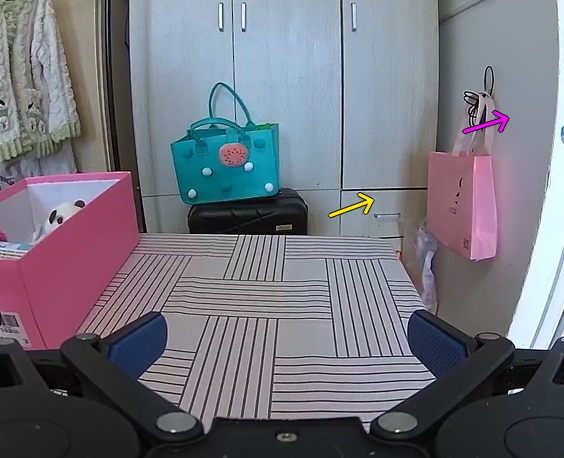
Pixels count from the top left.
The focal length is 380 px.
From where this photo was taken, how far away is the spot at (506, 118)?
Around 75cm

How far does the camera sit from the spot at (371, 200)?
Around 127cm

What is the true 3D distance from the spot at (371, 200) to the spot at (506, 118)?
Around 59cm

